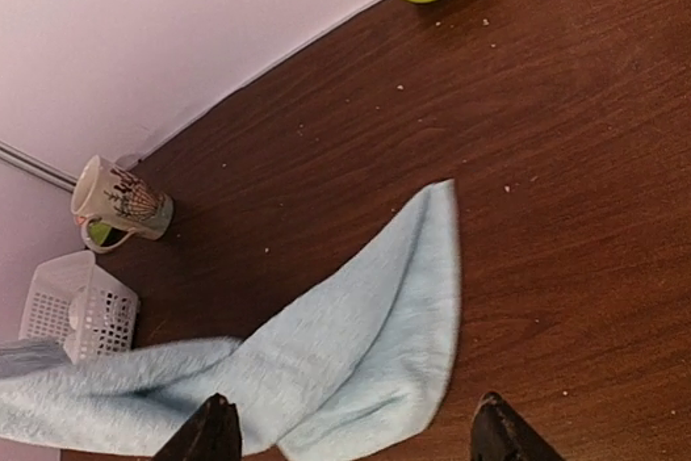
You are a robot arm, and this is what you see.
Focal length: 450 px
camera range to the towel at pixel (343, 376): 13 inches
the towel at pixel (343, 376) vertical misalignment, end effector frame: 8 inches down
